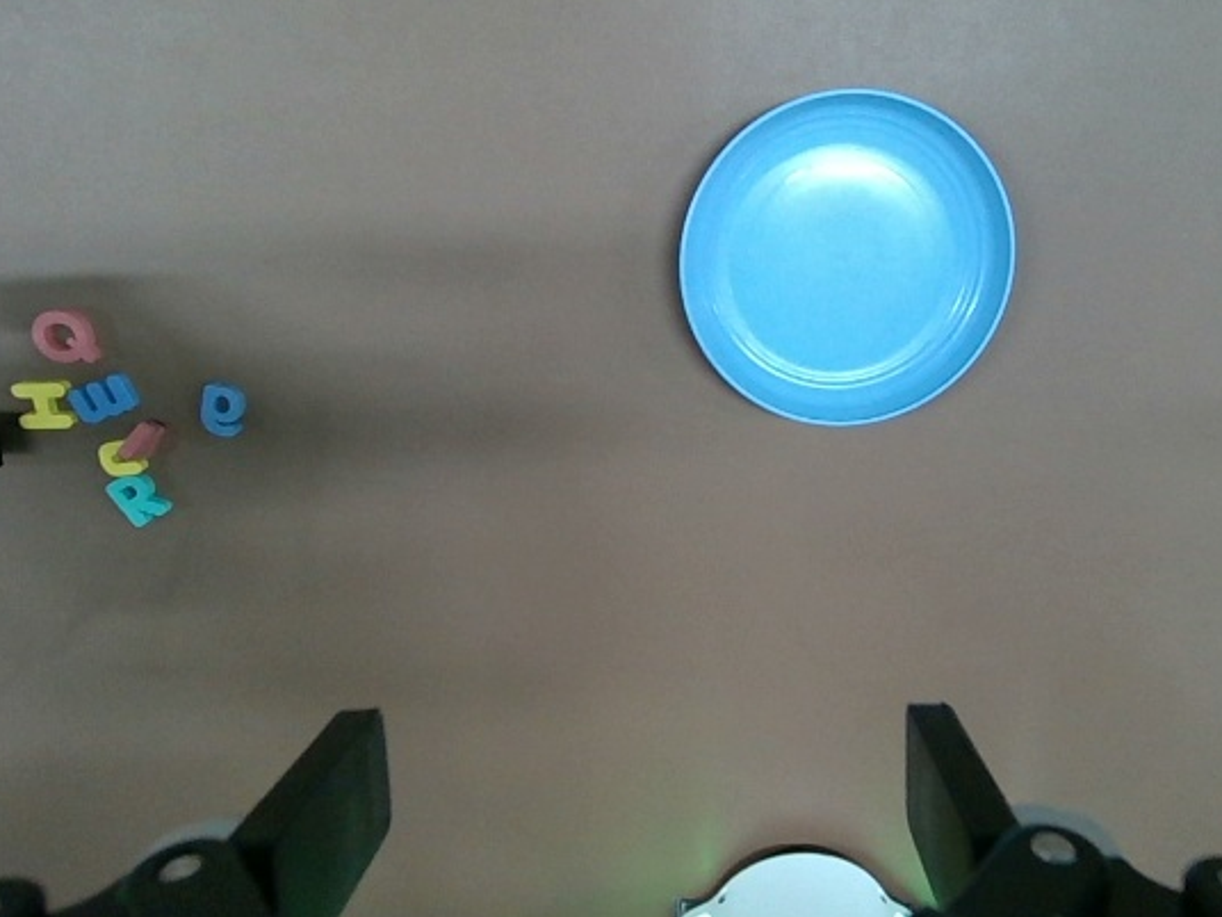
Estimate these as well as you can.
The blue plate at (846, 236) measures 0.20 m across.
